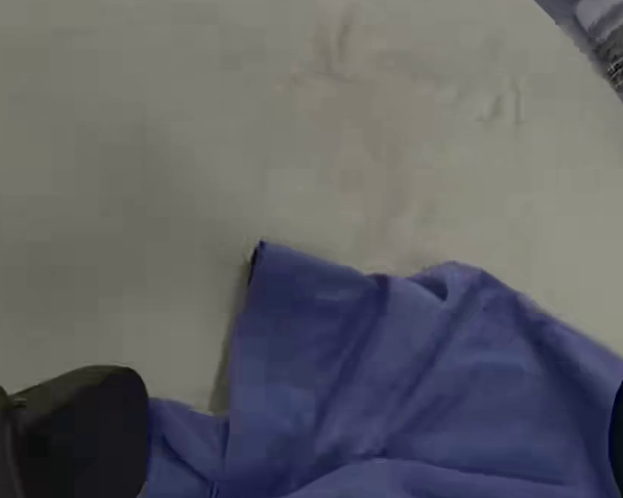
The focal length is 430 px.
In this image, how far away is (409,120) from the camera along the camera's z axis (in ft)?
1.081

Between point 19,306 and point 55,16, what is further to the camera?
point 55,16

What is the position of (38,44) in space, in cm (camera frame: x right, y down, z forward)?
(-14.8, -9.7, 18.0)

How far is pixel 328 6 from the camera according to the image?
1.071 ft

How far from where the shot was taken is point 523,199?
395 millimetres

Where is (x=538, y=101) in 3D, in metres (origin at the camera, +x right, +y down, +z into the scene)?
(0.336, -0.214, 0.546)

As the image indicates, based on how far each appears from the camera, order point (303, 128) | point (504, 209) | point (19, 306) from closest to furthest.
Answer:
point (19, 306)
point (303, 128)
point (504, 209)

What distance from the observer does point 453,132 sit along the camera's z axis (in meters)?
0.362

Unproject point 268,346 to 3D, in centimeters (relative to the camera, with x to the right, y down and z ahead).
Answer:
(-2.1, 4.6, 19.9)

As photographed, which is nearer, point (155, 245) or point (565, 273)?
point (155, 245)

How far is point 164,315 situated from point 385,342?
115 mm

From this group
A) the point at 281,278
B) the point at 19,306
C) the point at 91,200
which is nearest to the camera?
the point at 19,306

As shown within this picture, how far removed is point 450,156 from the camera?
1.130ft

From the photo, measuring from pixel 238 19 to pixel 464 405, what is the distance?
29.4 centimetres

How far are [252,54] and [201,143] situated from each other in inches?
3.31

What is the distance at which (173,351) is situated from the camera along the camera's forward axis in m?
0.178

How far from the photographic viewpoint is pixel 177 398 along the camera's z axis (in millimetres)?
171

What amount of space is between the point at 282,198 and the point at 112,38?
5.29 inches

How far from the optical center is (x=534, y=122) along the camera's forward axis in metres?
0.500

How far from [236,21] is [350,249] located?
0.172m

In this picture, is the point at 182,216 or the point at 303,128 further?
the point at 303,128

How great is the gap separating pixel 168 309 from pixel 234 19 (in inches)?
7.76

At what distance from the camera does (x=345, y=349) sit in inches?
8.56
